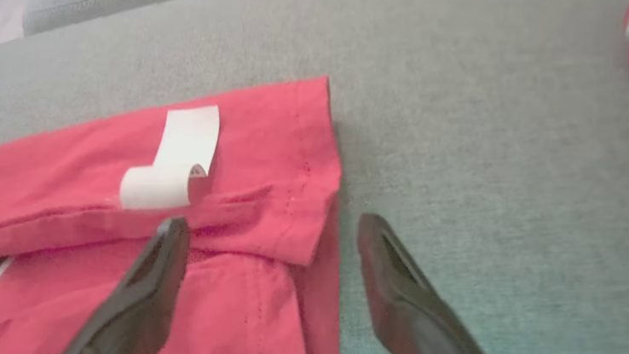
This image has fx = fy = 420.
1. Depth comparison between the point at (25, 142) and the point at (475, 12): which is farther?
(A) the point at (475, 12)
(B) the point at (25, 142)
(A)
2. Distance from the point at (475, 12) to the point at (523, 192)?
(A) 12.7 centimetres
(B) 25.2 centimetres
(A)
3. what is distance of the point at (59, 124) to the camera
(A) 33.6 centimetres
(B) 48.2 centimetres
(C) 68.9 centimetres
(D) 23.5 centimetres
(D)
